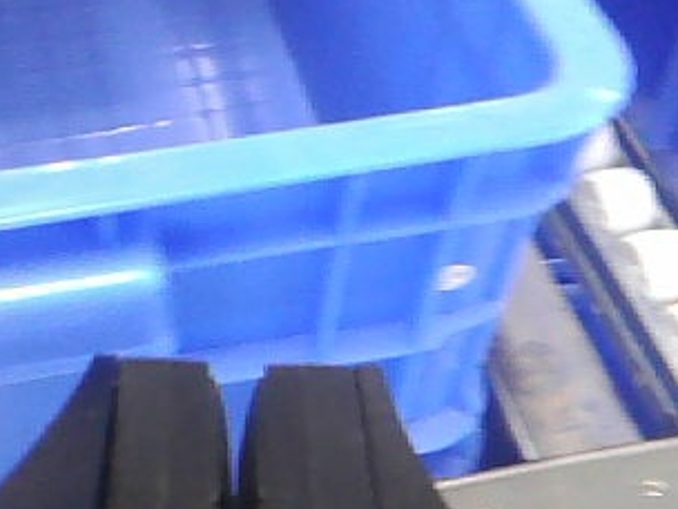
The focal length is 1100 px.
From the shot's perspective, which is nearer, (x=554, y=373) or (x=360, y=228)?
(x=360, y=228)

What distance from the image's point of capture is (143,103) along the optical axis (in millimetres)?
461

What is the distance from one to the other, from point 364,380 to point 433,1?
0.218 metres

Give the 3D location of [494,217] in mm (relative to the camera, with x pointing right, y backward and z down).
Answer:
(34, -249, -8)

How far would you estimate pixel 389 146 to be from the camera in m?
0.225

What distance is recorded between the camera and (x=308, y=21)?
1.460 ft

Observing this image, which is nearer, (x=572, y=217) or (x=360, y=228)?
(x=360, y=228)

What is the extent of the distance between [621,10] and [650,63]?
0.091 feet

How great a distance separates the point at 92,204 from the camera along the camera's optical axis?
0.672 feet

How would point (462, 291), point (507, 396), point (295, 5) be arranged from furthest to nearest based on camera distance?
point (295, 5), point (507, 396), point (462, 291)

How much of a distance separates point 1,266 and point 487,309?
0.421 ft

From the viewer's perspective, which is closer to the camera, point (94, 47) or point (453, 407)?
point (453, 407)

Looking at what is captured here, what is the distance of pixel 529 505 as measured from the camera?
34.4 centimetres

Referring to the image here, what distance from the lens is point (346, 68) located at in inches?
15.97

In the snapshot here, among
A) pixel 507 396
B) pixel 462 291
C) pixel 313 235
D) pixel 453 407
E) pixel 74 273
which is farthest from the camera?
pixel 507 396

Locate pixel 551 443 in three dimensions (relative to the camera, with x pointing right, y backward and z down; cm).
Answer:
(6.6, -36.5, 5.9)

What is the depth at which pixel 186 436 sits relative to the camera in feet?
0.336

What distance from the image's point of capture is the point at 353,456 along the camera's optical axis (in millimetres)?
102

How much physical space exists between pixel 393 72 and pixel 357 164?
141 millimetres

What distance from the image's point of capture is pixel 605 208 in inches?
18.55

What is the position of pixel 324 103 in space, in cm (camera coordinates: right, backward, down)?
(-0.6, -44.0, -6.0)
